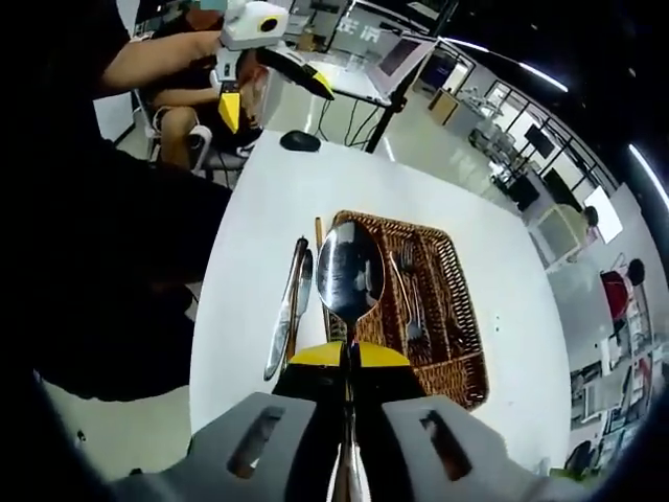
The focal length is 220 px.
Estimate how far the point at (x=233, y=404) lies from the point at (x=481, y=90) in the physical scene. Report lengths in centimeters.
658.2
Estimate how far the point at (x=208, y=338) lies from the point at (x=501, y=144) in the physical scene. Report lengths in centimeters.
584.1
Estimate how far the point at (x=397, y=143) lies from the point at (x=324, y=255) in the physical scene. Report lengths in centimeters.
291.4
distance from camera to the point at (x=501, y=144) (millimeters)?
3882
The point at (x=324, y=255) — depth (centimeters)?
13.9
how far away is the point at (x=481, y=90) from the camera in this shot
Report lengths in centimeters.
383.5
